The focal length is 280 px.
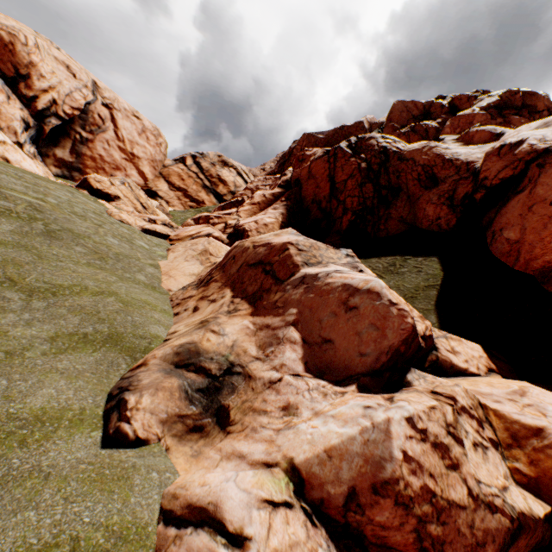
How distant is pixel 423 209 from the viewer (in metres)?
26.1

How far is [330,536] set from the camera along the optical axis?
220 inches

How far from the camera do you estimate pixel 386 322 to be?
8539mm

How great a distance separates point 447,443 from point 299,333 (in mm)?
4912

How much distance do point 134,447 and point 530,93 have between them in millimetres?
65835

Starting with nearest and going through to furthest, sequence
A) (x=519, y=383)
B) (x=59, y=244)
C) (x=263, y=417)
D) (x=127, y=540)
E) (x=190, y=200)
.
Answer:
(x=127, y=540), (x=263, y=417), (x=519, y=383), (x=59, y=244), (x=190, y=200)

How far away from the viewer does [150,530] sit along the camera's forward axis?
17.9 feet

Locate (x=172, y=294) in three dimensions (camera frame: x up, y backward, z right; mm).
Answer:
(-1073, -15969, -5963)

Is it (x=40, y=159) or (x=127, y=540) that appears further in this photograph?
(x=40, y=159)

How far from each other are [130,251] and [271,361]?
533 inches

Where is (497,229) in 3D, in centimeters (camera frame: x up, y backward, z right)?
(332, -1988, 1593)

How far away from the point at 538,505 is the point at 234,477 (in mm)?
7879

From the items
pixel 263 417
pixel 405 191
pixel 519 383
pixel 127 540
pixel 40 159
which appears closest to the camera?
pixel 127 540

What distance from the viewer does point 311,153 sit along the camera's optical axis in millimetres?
34938

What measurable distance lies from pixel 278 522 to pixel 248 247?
11124mm

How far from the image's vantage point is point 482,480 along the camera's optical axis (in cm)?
668

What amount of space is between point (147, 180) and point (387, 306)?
4823 centimetres

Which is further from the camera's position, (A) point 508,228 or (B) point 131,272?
(A) point 508,228

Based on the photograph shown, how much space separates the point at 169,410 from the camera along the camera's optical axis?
7.77 meters

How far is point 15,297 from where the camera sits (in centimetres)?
971

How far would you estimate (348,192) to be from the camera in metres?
28.9

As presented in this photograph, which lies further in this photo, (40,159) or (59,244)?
(40,159)

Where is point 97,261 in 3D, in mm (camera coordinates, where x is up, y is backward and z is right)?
(752, -14594, -9418)
